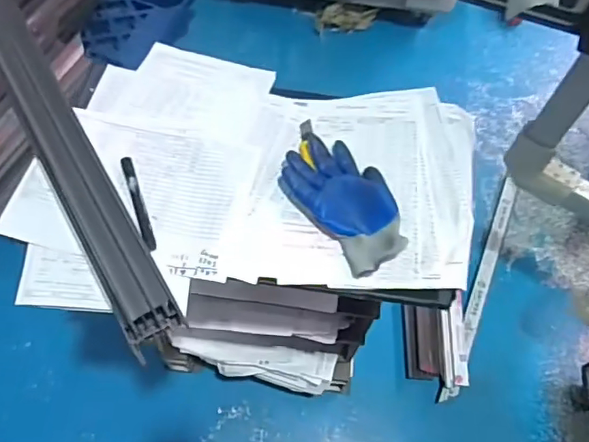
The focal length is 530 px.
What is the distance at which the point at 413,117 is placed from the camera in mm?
786

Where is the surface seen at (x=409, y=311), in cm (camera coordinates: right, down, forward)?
(31.1, 24.4, 142.9)

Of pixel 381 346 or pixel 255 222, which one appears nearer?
pixel 255 222

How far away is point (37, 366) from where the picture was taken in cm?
138.9

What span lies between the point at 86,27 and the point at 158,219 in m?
1.35

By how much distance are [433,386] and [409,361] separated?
0.276 feet

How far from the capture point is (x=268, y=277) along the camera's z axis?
2.213ft

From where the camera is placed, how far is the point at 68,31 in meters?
1.57

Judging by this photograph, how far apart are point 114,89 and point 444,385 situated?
1.07 metres

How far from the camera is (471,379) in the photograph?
4.552 feet

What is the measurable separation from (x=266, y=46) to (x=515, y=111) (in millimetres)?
932

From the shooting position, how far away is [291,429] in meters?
1.32

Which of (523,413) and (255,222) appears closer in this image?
(255,222)

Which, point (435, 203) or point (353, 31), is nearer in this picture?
point (435, 203)

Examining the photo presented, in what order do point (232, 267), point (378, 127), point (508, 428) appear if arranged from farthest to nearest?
point (508, 428)
point (378, 127)
point (232, 267)

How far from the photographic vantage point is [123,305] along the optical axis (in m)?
0.56

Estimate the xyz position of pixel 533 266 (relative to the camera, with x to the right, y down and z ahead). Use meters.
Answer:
(0.716, 0.136, 1.581)

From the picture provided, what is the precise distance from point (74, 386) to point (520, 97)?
172.0 cm

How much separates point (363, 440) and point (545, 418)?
475mm

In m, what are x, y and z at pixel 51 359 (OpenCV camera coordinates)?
(-0.641, 0.366, 1.392)

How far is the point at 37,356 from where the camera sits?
1.40 meters

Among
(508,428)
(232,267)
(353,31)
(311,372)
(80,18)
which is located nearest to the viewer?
(232,267)

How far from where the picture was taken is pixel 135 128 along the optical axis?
77.7 centimetres
